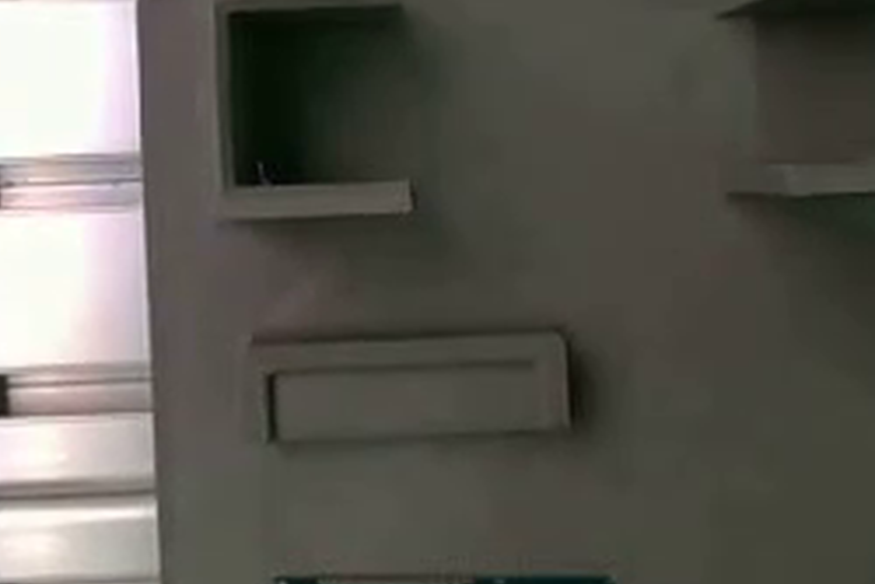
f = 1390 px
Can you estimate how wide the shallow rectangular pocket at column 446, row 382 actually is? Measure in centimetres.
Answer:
1.8 centimetres
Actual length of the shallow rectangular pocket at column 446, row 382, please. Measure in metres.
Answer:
0.056 metres
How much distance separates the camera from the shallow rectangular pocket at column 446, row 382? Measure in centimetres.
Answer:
25.0 centimetres
